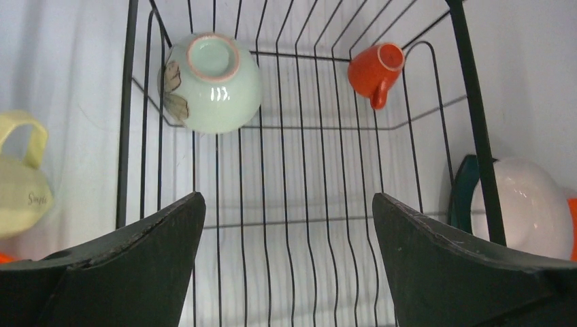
The pale yellow mug stays where it is. Does the upturned pale green bowl at pixel [211, 84] need to be moved left or right to reach it? Answer: left
Would the gripper fingertips undershoot the pale yellow mug given a forward move of 10 centimeters? Answer: no
To reach the upturned pale green bowl at pixel [211, 84], which vertical direction in the picture must the pale yellow mug travel? Answer: up
